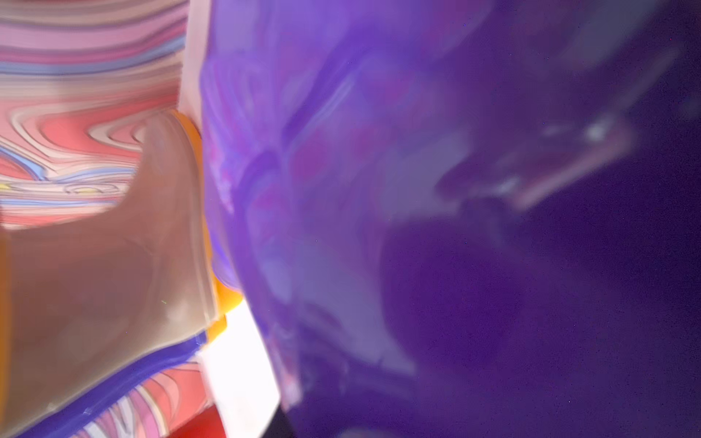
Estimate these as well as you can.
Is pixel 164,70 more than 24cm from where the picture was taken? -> Yes.
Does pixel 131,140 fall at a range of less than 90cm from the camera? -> Yes.
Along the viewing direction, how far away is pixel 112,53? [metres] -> About 0.289m.
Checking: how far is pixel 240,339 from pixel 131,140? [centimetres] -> About 36.3cm.
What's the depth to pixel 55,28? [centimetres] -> About 25.1cm.
